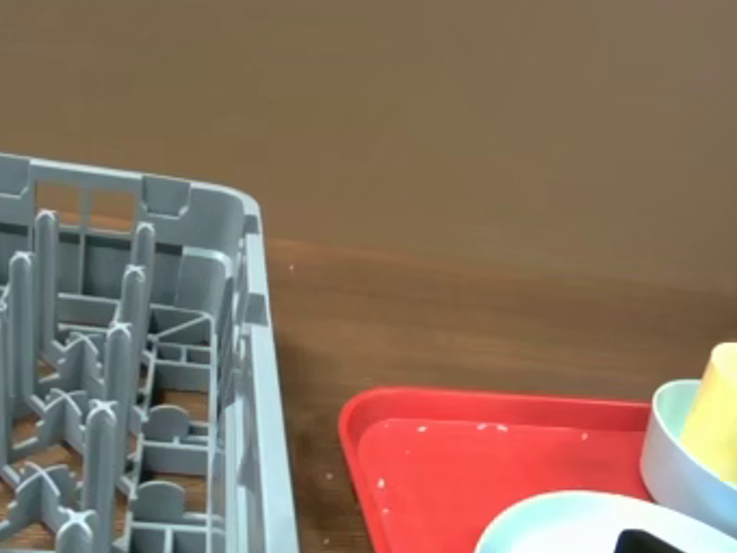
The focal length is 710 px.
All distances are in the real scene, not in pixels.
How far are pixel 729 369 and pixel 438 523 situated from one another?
16.8 centimetres

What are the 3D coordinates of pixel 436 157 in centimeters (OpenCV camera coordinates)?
(5.6, -10.1, 62.5)

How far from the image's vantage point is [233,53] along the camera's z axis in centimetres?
55.5

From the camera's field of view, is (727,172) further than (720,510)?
Yes

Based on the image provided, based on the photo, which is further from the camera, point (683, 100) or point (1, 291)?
point (683, 100)

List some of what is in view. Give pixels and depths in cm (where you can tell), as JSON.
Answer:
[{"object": "red tray", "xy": [410, 493], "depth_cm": 36.6}, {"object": "rack", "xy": [9, 380]}]

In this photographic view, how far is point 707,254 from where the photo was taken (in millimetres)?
720

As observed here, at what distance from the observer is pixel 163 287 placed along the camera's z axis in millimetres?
428

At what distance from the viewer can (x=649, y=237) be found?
2.296 feet

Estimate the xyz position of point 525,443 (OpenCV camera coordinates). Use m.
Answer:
(0.092, 0.100, 0.430)

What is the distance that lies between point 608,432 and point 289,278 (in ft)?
0.83

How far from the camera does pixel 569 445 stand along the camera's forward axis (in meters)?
0.44

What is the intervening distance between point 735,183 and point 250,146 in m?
0.44

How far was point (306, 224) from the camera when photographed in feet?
2.08

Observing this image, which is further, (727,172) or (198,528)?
(727,172)

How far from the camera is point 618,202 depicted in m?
0.68

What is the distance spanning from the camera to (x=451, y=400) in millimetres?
429

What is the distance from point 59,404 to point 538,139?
462 mm
